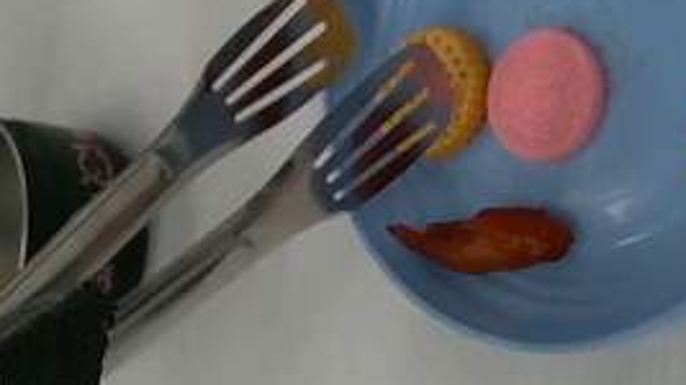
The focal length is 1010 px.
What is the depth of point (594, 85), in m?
0.32
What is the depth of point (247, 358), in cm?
44.0
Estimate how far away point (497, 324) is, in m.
0.32
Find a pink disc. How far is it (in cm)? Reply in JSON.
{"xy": [548, 73], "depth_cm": 32.9}
